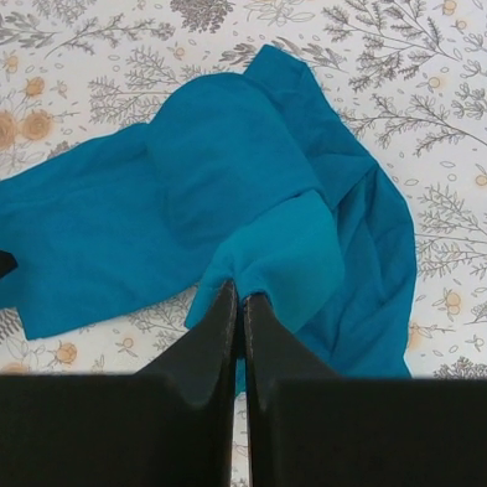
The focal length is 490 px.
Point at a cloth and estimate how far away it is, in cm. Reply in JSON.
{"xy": [247, 185], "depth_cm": 34.8}
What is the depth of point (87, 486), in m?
0.030
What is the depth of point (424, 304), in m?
0.380
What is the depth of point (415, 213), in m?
0.390
